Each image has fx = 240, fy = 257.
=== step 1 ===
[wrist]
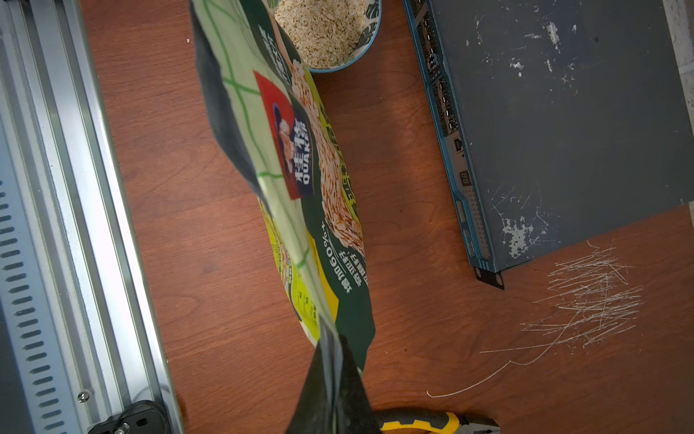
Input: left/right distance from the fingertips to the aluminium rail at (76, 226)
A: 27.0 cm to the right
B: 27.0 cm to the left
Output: B: 27.0 cm to the left
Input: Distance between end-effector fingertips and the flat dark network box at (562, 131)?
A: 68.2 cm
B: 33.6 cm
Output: B: 33.6 cm
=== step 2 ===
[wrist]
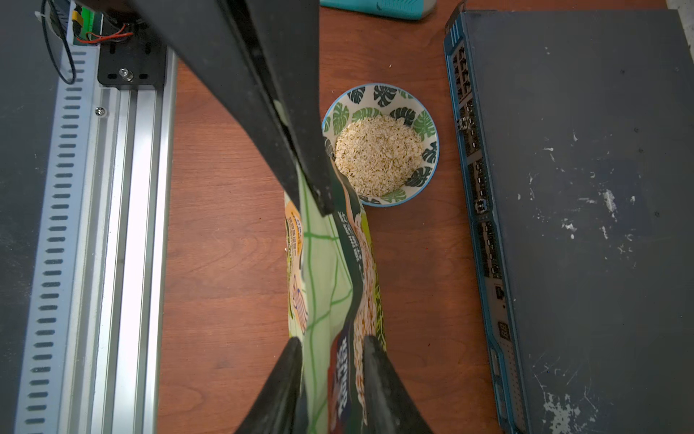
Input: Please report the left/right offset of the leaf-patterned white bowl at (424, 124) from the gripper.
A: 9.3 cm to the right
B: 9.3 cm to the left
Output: A: 9.3 cm to the right
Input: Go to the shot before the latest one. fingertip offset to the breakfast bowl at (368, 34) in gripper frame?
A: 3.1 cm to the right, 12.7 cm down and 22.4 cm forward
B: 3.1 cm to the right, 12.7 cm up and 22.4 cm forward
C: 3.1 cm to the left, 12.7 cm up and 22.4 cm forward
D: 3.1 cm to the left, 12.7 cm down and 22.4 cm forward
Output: B: 3.1 cm to the right, 12.7 cm up and 22.4 cm forward
